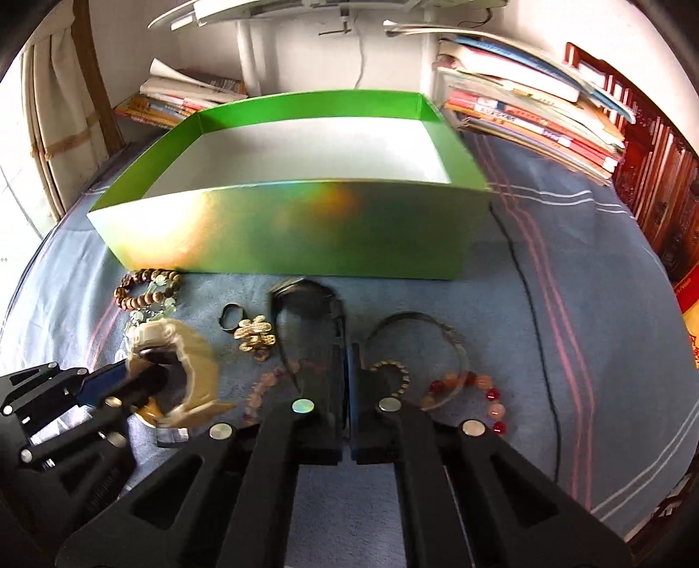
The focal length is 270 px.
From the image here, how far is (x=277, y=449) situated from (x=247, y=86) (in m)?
0.588

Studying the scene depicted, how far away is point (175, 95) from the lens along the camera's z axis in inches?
13.09

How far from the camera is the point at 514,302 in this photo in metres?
0.157

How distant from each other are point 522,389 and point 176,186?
350mm

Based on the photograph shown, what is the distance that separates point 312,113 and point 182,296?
23.2 centimetres

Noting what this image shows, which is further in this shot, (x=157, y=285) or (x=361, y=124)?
(x=361, y=124)

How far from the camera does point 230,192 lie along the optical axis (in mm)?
121

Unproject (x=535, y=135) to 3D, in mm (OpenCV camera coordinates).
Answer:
(281, -220, 277)

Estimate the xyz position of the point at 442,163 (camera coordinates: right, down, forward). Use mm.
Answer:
(77, -96, 188)

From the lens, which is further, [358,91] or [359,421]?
[358,91]

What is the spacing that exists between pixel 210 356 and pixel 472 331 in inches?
5.86

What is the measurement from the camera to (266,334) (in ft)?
0.477

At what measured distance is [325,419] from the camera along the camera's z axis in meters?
0.075

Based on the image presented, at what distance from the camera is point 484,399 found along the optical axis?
123 mm

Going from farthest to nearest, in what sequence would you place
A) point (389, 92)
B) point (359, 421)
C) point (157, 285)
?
point (389, 92) → point (157, 285) → point (359, 421)

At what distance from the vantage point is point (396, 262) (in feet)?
0.520

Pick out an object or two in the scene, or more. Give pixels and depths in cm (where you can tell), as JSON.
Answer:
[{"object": "gold brooch", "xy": [256, 334], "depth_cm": 14.3}, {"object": "red bead bracelet", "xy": [476, 389]}, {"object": "thin metal bangle", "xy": [437, 332]}, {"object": "small dark ring", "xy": [232, 314]}, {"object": "black watch strap", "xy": [306, 319], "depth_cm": 15.4}, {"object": "black cable", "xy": [538, 332]}]

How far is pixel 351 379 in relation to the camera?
93 millimetres
